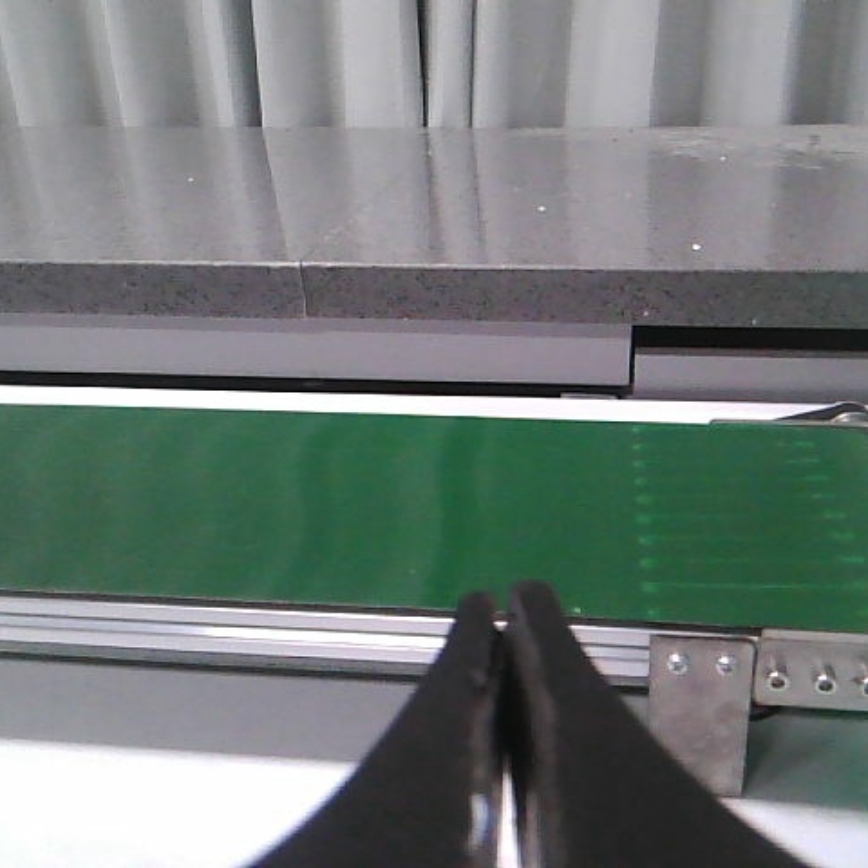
**What planar nudge makes the fingers point straight at the metal end bracket at (829, 679)?**
Right 10.1 cm, down 10.7 cm.

